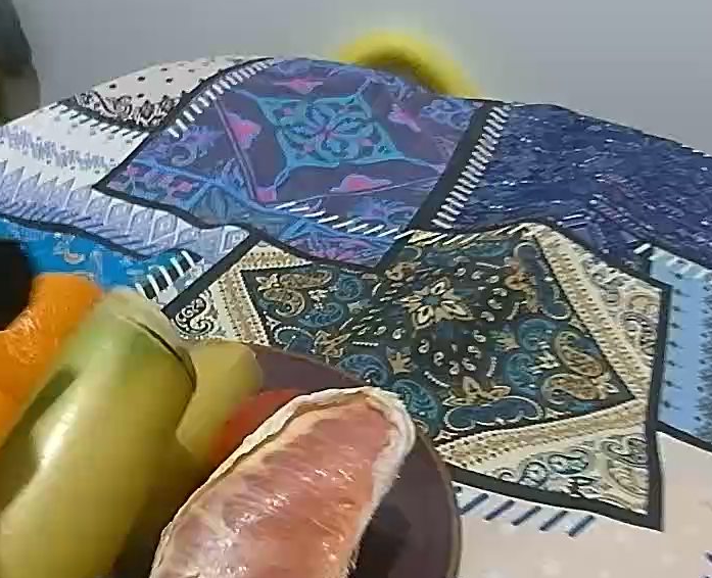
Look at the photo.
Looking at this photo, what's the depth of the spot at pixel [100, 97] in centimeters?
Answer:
Along the camera's viewing axis, the spot at pixel [100, 97] is 45.9 centimetres out.
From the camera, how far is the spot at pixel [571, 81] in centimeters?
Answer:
Looking through the camera, the spot at pixel [571, 81] is about 112.5 centimetres away.
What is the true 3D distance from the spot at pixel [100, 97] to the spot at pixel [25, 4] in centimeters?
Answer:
The straight-line distance between the spot at pixel [100, 97] and the spot at pixel [25, 4] is 115.9 centimetres.
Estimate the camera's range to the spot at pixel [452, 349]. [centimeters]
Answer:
The distance between the lens and the spot at pixel [452, 349] is 28.3 centimetres.
